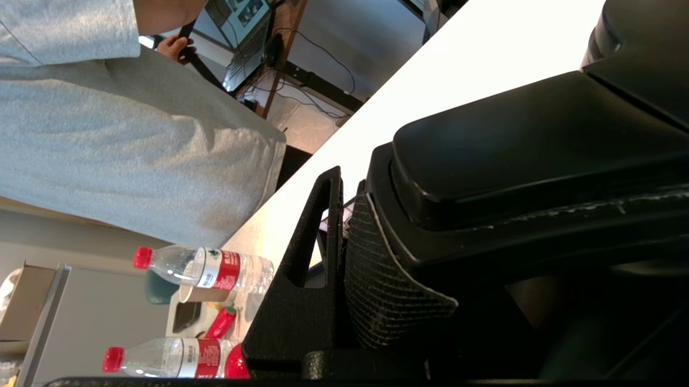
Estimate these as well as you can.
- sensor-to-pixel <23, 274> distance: 169.1 centimeters
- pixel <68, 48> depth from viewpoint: 52.5 centimeters
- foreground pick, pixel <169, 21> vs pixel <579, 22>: pixel <579, 22>
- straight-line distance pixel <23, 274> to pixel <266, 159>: 172.7 centimeters
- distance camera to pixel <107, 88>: 60.1 centimeters
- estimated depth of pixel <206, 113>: 70.8 centimeters
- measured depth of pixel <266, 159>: 78.3 centimeters
